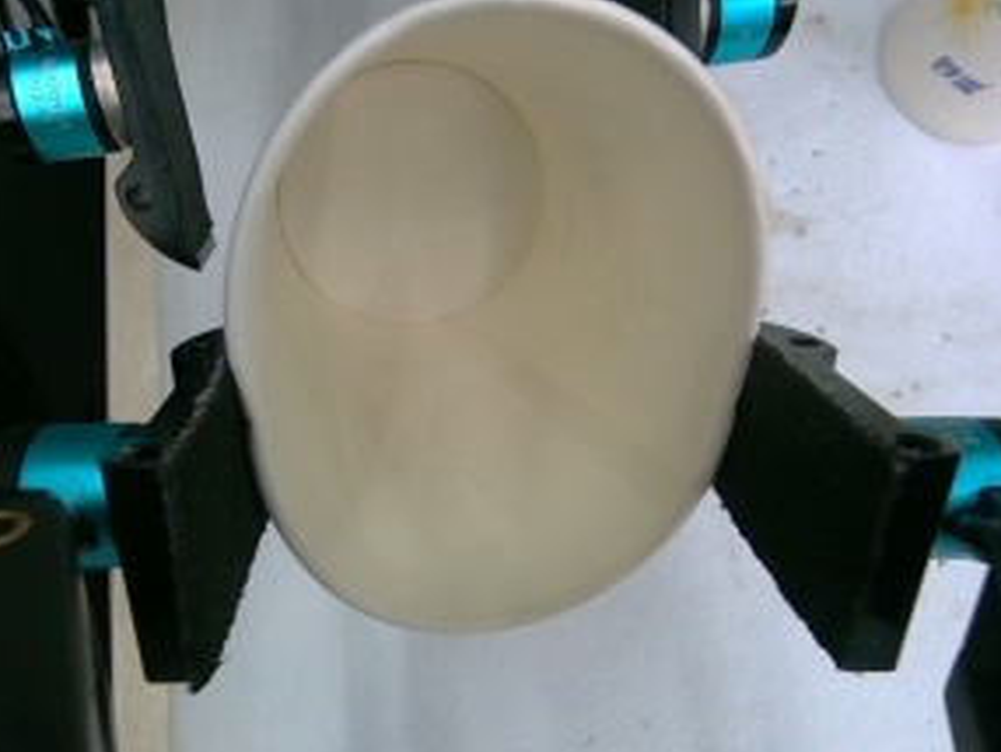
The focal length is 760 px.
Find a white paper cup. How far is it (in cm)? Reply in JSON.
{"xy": [498, 250], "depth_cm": 14.4}
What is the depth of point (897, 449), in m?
0.075
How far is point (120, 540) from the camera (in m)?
0.075
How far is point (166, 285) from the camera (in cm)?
20.3
